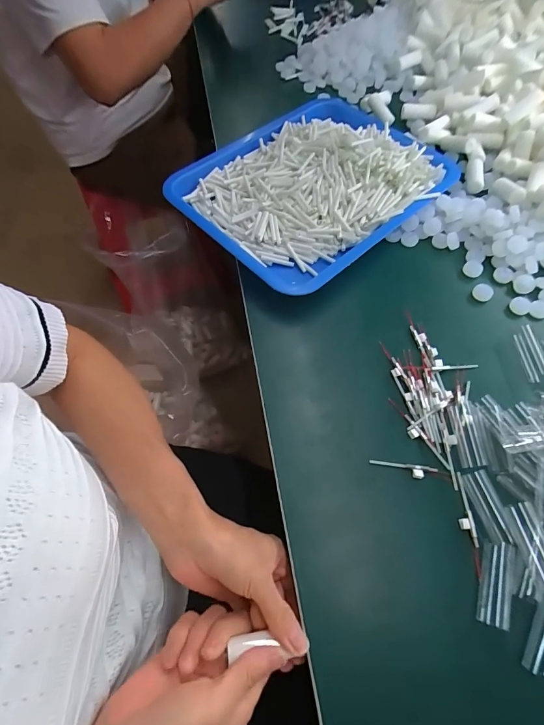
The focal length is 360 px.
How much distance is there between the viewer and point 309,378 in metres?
0.36

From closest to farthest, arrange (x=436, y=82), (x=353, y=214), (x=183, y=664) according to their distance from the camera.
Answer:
(x=183, y=664) < (x=353, y=214) < (x=436, y=82)

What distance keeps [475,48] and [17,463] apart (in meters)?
0.84

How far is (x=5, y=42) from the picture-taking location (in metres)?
0.67

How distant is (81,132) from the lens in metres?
0.75

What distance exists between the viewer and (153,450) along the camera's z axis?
0.32 meters

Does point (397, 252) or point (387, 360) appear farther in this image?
point (397, 252)

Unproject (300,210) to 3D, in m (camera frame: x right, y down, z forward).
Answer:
(0.035, -0.189, 0.449)

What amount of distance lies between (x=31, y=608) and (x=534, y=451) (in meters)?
0.38

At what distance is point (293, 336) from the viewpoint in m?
0.39

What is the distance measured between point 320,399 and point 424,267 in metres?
0.23

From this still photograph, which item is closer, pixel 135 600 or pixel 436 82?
pixel 135 600

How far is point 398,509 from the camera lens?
1.027 feet

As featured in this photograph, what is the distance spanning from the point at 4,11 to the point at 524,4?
0.91m

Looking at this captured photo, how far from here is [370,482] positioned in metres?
0.32

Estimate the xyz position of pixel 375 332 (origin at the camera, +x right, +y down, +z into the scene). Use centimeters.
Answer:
(11.4, -3.3, 39.5)

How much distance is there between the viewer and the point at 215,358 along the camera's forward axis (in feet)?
3.66

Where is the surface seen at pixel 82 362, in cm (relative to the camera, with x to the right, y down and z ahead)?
(-18.0, 0.0, 34.3)

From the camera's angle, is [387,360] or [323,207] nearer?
[387,360]

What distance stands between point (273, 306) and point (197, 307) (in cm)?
81.2

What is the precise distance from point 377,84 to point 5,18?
0.65 meters

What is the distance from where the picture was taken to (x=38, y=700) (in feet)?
0.62

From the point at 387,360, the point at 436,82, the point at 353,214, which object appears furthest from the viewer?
the point at 436,82
